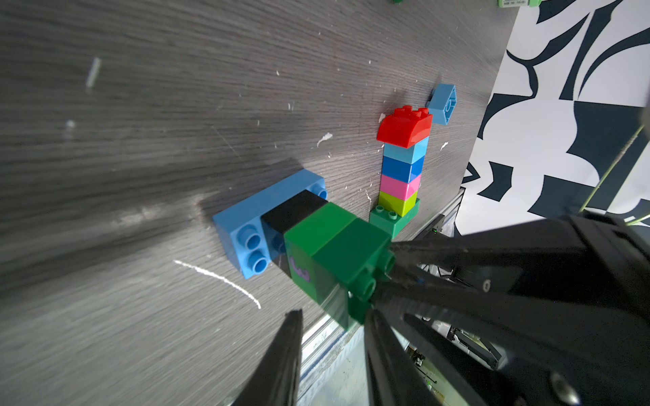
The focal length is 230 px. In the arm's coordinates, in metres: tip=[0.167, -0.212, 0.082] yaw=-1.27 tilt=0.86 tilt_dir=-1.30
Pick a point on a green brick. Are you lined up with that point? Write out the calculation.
Green brick: pixel (315, 231)
Spot straight below the gripper: (328, 321)
Error right in the picture ≈ 0.012 m (measured parallel to the ground, though from here the point appears left of the landing spot)
Error up in the picture ≈ 0.028 m
Picture right, in the arm's axes = (cos(yaw), sin(yaw)) = (cos(-1.27), sin(-1.27)) = (0.296, -0.955)
Picture up, in the arm's axes = (-sin(yaw), cos(yaw)) = (0.955, 0.296)
Move = error right · picture right + error up · picture up = 0.012 · (0.296, -0.955) + 0.028 · (0.955, 0.296) = (0.030, -0.003) m
Target = tip + move = (0.167, -0.212) + (0.030, -0.003) = (0.197, -0.215) m
Length of the move = √(0.030² + (-0.003)²) = 0.030 m
Lined up (within 0.02 m)? 0.030 ≥ 0.02, so no
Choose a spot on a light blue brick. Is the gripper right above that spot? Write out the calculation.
Light blue brick: pixel (411, 154)
Spot straight below the gripper: (328, 321)
Error right in the picture ≈ 0.156 m
Error up in the picture ≈ 0.022 m
Picture right, in the arm's axes = (cos(yaw), sin(yaw)) = (cos(-1.27), sin(-1.27)) = (0.296, -0.955)
Picture up, in the arm's axes = (-sin(yaw), cos(yaw)) = (0.955, 0.296)
Move = error right · picture right + error up · picture up = 0.156 · (0.296, -0.955) + 0.022 · (0.955, 0.296) = (0.067, -0.142) m
Target = tip + move = (0.167, -0.212) + (0.067, -0.142) = (0.234, -0.354) m
Length of the move = √(0.067² + (-0.142)²) = 0.157 m
Lined up (within 0.02 m)? 0.157 ≥ 0.02, so no
